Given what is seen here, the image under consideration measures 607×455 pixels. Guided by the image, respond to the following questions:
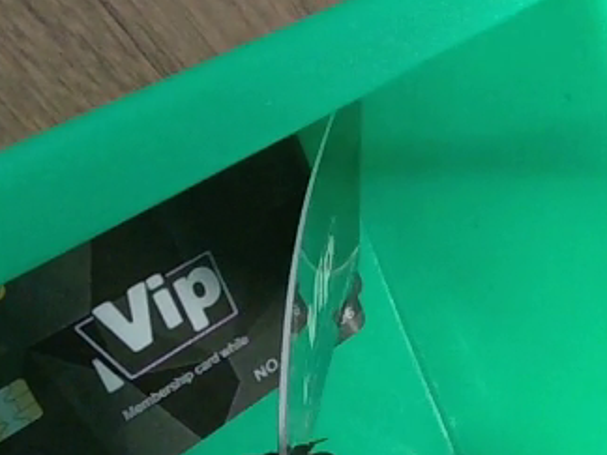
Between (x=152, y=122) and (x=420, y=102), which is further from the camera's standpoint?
(x=420, y=102)

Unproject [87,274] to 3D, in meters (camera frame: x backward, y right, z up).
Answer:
(-0.134, -0.040, -0.009)

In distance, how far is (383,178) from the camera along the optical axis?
157mm

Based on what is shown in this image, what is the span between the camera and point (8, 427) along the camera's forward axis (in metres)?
0.129

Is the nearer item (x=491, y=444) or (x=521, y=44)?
(x=521, y=44)

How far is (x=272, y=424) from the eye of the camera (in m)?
0.161

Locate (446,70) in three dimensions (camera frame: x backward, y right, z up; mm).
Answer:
(-124, 24, 26)

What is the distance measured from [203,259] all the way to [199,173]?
7.5 centimetres

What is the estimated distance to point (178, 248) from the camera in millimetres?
143

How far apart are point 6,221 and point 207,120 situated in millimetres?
21

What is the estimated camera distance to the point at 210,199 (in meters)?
0.146

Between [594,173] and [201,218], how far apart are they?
0.072 m

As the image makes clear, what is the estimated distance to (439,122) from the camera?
0.133m

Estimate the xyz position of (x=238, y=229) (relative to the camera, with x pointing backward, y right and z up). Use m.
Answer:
(-0.149, -0.013, 0.000)

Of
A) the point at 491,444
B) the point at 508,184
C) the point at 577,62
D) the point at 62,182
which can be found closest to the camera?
the point at 62,182

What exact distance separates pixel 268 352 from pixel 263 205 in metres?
0.031

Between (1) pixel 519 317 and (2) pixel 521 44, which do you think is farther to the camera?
(1) pixel 519 317

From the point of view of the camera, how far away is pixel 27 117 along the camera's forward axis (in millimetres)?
137

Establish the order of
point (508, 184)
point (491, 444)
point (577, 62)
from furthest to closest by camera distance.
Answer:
point (491, 444) → point (508, 184) → point (577, 62)

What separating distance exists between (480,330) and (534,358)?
0.046 ft

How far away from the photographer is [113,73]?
0.144m

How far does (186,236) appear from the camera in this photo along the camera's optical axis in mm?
144
